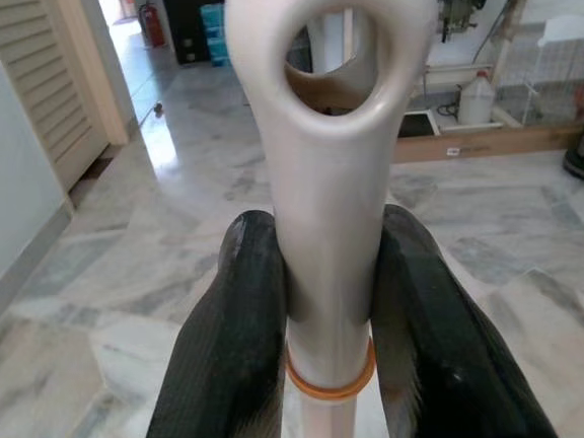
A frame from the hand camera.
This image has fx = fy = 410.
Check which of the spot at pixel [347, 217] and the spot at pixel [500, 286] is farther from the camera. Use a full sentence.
In terms of distance to the camera, between the spot at pixel [347, 217] and the spot at pixel [500, 286] the larger belongs to the spot at pixel [500, 286].
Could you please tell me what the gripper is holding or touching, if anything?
The gripper is holding a smooth, pale cylindrical handle with a hole through its top end.
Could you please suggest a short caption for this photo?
Gripper above a marble floor
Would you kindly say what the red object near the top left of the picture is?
It looks like a red fire extinguisher.
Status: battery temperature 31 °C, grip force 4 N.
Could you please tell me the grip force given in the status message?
4 N
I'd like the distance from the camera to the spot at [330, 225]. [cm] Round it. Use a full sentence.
From the lens, the spot at [330, 225] is about 7 cm away.
